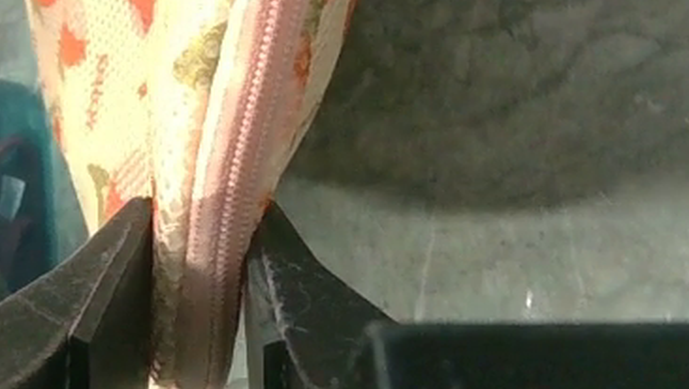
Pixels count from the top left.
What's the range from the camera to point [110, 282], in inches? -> About 3.8in
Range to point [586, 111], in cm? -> About 17.8cm
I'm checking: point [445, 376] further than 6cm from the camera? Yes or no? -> No
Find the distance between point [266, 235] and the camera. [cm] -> About 11.9cm
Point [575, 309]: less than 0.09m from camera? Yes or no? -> No
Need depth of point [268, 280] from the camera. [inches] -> About 4.0in
